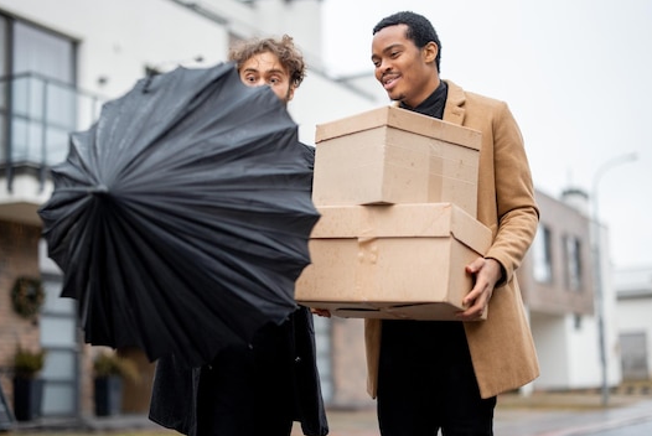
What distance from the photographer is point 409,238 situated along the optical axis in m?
3.02

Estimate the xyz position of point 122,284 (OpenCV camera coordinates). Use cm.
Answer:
(-56, 18, 275)

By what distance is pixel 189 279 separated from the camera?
272cm

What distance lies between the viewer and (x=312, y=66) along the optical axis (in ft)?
86.6

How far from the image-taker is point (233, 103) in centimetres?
292

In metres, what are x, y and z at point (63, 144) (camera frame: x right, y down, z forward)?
(-3.99, -1.12, 15.25)

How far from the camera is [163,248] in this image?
8.78 ft

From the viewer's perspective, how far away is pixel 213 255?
2.71 meters

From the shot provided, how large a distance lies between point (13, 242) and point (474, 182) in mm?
13847

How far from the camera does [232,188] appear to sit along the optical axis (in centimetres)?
278

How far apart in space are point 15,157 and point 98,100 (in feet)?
6.87

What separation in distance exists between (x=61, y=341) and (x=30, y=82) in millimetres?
4592

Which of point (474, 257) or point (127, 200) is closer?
point (127, 200)

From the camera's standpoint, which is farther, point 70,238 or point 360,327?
point 360,327

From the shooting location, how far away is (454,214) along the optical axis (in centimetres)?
302

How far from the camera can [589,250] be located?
47.3 meters

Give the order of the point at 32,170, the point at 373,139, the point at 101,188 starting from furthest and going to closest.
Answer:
the point at 32,170 → the point at 373,139 → the point at 101,188

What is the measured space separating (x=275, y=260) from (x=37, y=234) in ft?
47.6

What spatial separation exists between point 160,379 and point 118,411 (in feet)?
48.2

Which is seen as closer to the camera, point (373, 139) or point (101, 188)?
point (101, 188)

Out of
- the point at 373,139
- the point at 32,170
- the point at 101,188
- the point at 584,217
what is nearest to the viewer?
the point at 101,188

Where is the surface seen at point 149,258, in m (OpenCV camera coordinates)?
(-0.47, 0.11, 2.69)

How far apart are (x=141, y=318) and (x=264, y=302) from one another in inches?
13.6
